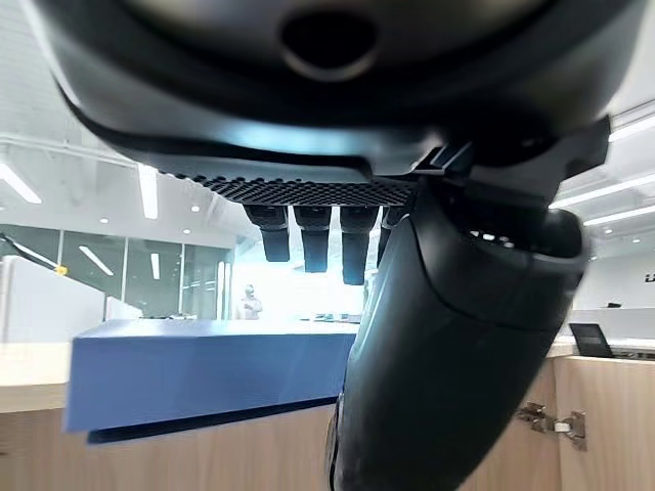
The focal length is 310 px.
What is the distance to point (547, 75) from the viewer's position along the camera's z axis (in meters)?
0.045

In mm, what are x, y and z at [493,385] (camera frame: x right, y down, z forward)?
(30, 26, 62)

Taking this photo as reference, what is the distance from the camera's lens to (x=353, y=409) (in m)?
0.073

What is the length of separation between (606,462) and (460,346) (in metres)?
0.596

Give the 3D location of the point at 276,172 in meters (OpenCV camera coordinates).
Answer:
(-0.015, -0.019, 0.070)

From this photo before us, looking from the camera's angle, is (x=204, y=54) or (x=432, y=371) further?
(x=432, y=371)

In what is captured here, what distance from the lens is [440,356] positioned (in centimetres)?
6.2

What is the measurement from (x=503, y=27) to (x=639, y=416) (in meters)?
0.598

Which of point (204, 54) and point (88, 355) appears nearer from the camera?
point (204, 54)

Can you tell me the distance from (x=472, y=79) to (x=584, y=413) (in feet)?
2.073

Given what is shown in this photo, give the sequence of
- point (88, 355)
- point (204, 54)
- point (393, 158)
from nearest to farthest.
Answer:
1. point (204, 54)
2. point (393, 158)
3. point (88, 355)

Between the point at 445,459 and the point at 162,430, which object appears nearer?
the point at 445,459

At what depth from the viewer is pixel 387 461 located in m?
0.073

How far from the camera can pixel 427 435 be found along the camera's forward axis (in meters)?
0.069

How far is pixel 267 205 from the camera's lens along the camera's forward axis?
0.112m

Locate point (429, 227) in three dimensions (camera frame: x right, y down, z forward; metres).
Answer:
(0.017, -0.006, 0.059)

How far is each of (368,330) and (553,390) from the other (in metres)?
0.628

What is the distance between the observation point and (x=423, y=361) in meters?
0.063

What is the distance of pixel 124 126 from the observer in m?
0.051

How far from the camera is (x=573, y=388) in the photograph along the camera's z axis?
50.9 cm

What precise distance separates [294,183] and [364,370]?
0.049 m

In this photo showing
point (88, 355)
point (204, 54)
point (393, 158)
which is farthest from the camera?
point (88, 355)
